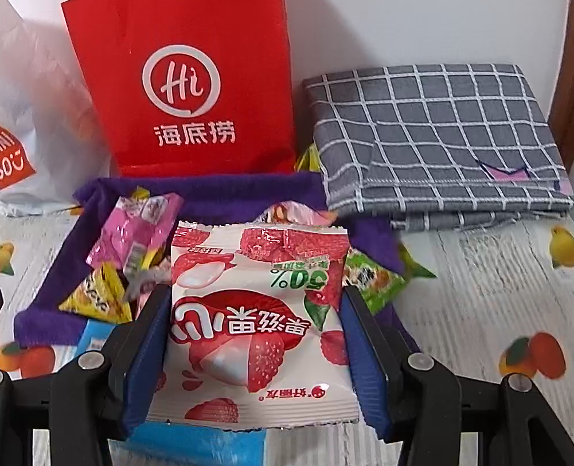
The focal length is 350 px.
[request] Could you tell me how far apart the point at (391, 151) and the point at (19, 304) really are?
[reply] 46 centimeters
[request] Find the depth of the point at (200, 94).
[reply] 34 centimeters
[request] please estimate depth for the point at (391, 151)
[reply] 37 centimeters
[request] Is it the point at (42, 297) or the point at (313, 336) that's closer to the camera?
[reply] the point at (313, 336)
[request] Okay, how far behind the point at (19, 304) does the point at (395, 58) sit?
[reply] 11 centimeters
